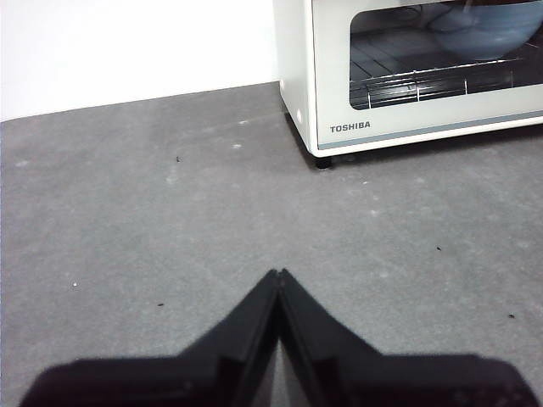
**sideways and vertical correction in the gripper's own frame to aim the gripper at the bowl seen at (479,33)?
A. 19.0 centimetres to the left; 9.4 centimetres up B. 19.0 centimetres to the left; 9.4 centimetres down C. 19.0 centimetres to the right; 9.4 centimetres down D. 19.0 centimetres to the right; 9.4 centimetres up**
D

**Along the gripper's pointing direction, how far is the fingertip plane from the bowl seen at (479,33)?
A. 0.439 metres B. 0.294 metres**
B

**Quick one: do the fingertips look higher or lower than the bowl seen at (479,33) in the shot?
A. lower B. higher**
A

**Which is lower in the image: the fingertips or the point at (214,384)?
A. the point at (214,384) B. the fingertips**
A

